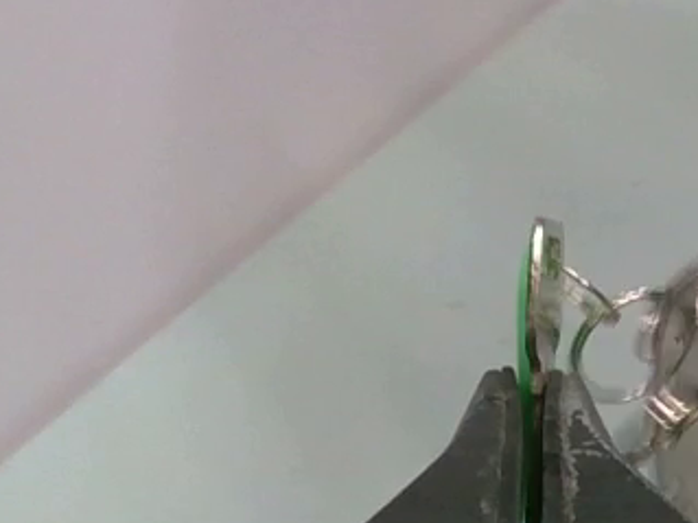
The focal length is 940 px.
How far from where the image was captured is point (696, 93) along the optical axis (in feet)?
1.958

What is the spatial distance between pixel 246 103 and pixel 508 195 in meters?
0.202

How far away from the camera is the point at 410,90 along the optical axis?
2.457 feet

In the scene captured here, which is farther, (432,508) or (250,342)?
(250,342)

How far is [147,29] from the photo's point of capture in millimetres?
653

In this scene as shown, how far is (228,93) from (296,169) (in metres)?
0.080

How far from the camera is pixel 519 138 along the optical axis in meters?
0.662

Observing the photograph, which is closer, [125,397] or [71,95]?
[71,95]

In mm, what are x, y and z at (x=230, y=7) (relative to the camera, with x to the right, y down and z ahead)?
(-75, -171, 668)

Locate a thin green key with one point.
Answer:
(539, 300)

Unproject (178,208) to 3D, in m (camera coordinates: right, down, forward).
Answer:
(-0.117, -0.037, 0.713)

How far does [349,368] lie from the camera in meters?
0.601

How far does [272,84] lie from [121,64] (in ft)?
0.336

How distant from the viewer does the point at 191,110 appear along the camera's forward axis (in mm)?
687

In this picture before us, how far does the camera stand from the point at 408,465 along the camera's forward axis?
1.721ft

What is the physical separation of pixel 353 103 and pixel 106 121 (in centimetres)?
17.6

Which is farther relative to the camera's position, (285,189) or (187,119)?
(285,189)

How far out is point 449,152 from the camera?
69.7 cm
